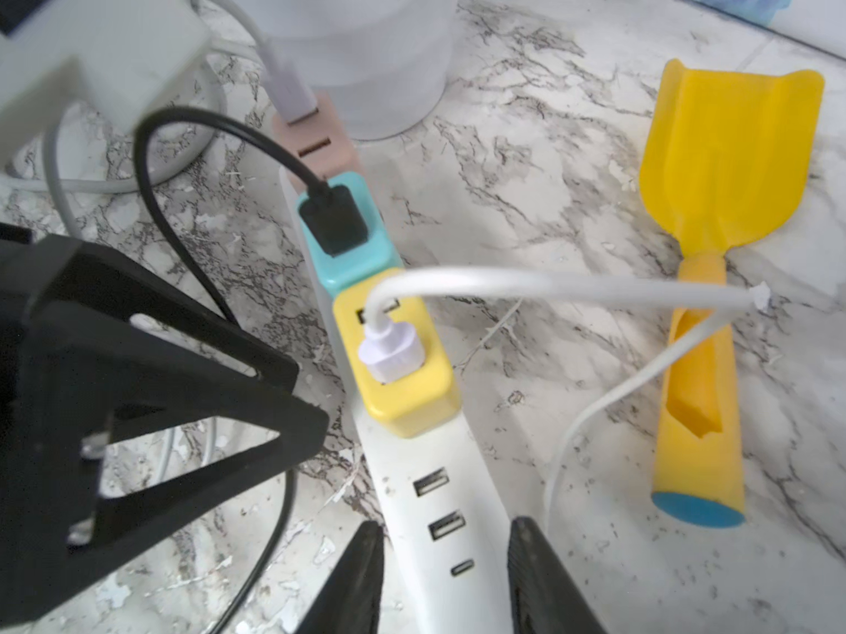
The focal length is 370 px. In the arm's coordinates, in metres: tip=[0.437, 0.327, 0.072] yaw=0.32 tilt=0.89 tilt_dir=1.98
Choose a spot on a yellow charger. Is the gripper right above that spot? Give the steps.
Yellow charger: at (408, 397)
Where the gripper would land: (449, 535)
Offset right in the image ≈ -0.007 m
Offset up in the image ≈ 0.033 m
Image right, in the arm's axes = (cos(yaw), sin(yaw)) = (cos(0.32), sin(0.32)) = (0.949, 0.315)
Image up, in the arm's axes = (-sin(yaw), cos(yaw)) = (-0.315, 0.949)
Move = offset right · image right + offset up · image up = -0.007 · (0.949, 0.315) + 0.033 · (-0.315, 0.949) = (-0.017, 0.029) m
Goal = tip + move = (0.437, 0.327) + (-0.017, 0.029) = (0.420, 0.356) m
Length of the move = √((-0.017)² + 0.029²) = 0.034 m
Lined up (within 0.02 m)? 0.034 ≥ 0.02, so no
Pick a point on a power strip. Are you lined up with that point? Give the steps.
Power strip: at (471, 479)
Where the gripper would land: (449, 535)
Offset right in the image ≈ 0.008 m
Offset up in the image ≈ 0.016 m
Image right, in the arm's axes = (cos(yaw), sin(yaw)) = (cos(0.32), sin(0.32)) = (0.949, 0.315)
Image up, in the arm's axes = (-sin(yaw), cos(yaw)) = (-0.315, 0.949)
Move = offset right · image right + offset up · image up = 0.008 · (0.949, 0.315) + 0.016 · (-0.315, 0.949) = (0.003, 0.018) m
Goal = tip + move = (0.437, 0.327) + (0.003, 0.018) = (0.440, 0.345) m
Length of the move = √(0.003² + 0.018²) = 0.018 m
Lined up (within 0.02 m)? 0.018 < 0.02, so yes
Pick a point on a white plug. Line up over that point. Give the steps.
White plug: at (391, 351)
Where the gripper would land: (449, 535)
Offset right in the image ≈ -0.009 m
Offset up in the image ≈ 0.038 m
Image right, in the arm's axes = (cos(yaw), sin(yaw)) = (cos(0.32), sin(0.32)) = (0.949, 0.315)
Image up, in the arm's axes = (-sin(yaw), cos(yaw)) = (-0.315, 0.949)
Move = offset right · image right + offset up · image up = -0.009 · (0.949, 0.315) + 0.038 · (-0.315, 0.949) = (-0.021, 0.033) m
Goal = tip + move = (0.437, 0.327) + (-0.021, 0.033) = (0.416, 0.360) m
Length of the move = √((-0.021)² + 0.033²) = 0.039 m
Lined up already (within 0.02 m)? 0.039 ≥ 0.02, so no
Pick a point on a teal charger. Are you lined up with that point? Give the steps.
Teal charger: at (327, 271)
Where the gripper would land: (449, 535)
Offset right in the image ≈ -0.034 m
Offset up in the image ≈ 0.069 m
Image right, in the arm's axes = (cos(yaw), sin(yaw)) = (cos(0.32), sin(0.32)) = (0.949, 0.315)
Image up, in the arm's axes = (-sin(yaw), cos(yaw)) = (-0.315, 0.949)
Move = offset right · image right + offset up · image up = -0.034 · (0.949, 0.315) + 0.069 · (-0.315, 0.949) = (-0.054, 0.055) m
Goal = tip + move = (0.437, 0.327) + (-0.054, 0.055) = (0.383, 0.382) m
Length of the move = √((-0.054)² + 0.055²) = 0.077 m
Lined up (within 0.02 m)? 0.077 ≥ 0.02, so no
